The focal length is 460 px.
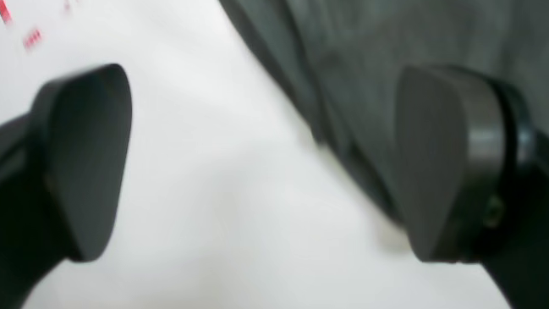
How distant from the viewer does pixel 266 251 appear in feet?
0.831

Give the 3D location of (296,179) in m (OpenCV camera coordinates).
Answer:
(0.011, 0.012, 0.233)

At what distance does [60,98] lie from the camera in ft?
0.262

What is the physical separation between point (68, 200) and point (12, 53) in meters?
0.315

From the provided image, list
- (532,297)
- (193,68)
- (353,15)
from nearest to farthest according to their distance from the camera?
1. (532,297)
2. (353,15)
3. (193,68)

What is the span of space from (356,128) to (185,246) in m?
0.147

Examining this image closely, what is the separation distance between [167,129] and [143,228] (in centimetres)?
7.4

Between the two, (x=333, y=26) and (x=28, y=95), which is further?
(x=28, y=95)

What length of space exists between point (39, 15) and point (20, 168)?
0.285 metres

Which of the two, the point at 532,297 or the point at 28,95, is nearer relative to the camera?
the point at 532,297

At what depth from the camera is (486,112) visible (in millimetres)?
70

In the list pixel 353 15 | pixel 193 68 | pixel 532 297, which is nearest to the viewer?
pixel 532 297

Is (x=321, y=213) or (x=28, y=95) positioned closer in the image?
(x=321, y=213)

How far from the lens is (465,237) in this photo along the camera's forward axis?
0.081 metres

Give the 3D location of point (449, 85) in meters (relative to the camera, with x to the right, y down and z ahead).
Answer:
(0.029, -0.012, 0.077)

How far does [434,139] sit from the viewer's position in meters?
0.083

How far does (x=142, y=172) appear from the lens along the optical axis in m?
0.292

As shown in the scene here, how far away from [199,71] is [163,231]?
4.24 inches

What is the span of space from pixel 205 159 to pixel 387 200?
0.107 meters

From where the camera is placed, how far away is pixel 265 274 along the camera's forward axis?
0.258 m

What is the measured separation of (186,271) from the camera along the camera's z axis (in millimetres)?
291

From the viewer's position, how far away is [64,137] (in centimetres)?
8.1

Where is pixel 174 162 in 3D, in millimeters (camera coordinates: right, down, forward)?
(-59, 4, 275)
